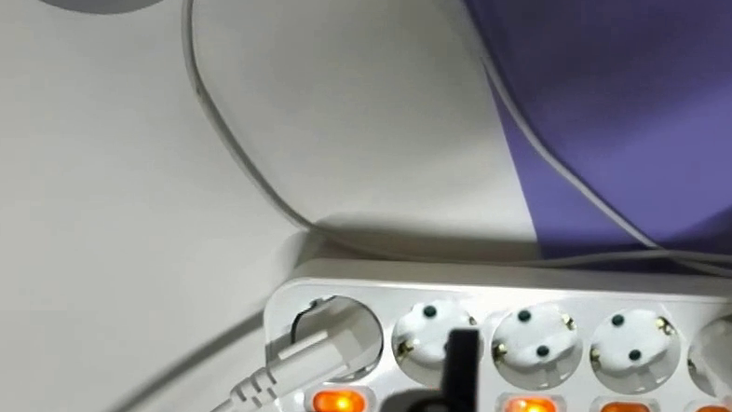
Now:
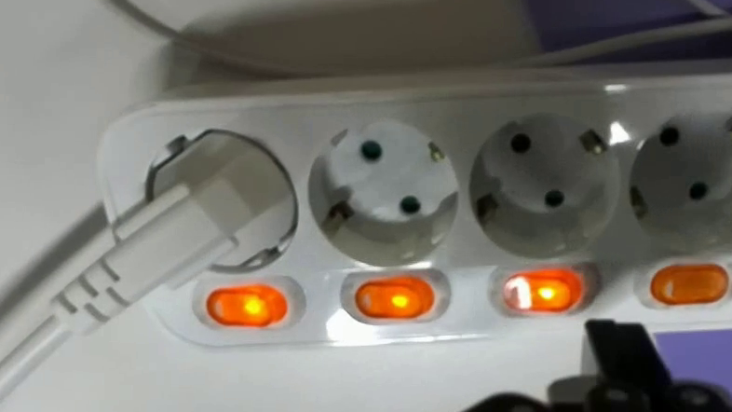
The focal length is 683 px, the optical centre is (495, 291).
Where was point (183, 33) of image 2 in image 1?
[316, 224]
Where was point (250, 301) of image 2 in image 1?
[341, 400]
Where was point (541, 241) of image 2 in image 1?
[532, 379]
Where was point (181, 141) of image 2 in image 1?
[318, 300]
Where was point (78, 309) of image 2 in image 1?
[247, 398]
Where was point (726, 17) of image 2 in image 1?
[658, 249]
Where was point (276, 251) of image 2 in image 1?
[364, 370]
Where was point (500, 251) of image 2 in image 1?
[505, 382]
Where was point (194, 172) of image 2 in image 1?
[328, 322]
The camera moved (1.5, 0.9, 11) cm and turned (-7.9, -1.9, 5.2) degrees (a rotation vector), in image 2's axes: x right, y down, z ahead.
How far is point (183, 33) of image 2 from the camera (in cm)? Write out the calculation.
In image 1: (316, 224)
Lens distortion: small
With the camera's turn undone = (316, 224) rotated by (7.9, 1.9, -5.2) degrees = (327, 144)
Disparity in x = 327 − 183 = 144 px
Pixels from centre = 327 − 495 = -168 px
Depth = (focal length × move right − pixels from centre × move ahead) / disparity = (683 × 1.5 − (-168) × 11) / 144 = (1024.5 − (-1848)) / 144 = 2872.5 / 144 = 19.9 cm
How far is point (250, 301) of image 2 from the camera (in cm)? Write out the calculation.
In image 1: (341, 400)
Lens distortion: small
With the camera's turn undone = (341, 400) rotated by (7.9, 1.9, -5.2) degrees = (373, 317)
Disparity in x = 373 − 250 = 123 px
Pixels from centre = 373 − 495 = -122 px
Depth = (focal length × move right − pixels from centre × move ahead) / disparity = (683 × 1.5 − (-122) × 11) / 123 = (1024.5 − (-1342)) / 123 = 2366.5 / 123 = 19.2 cm
